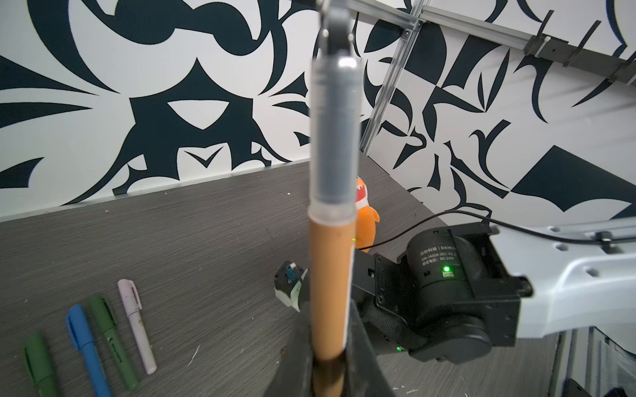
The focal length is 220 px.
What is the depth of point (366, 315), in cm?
18.3
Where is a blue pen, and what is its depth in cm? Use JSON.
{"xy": [80, 334], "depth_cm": 28.0}
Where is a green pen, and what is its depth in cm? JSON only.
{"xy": [100, 309], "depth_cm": 30.4}
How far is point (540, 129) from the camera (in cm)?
53.1
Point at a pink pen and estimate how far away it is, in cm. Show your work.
Location: (129, 292)
Edges: (125, 279), (152, 373)
Span in pixels = √((152 − 125)² + (373 − 279)²) = 98 px
Physical span ≈ 13.4 cm
Depth = focal length × physical span ÷ span in pixels = 220 × 13.4 ÷ 98 = 30.1 cm
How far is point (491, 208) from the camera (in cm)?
64.2
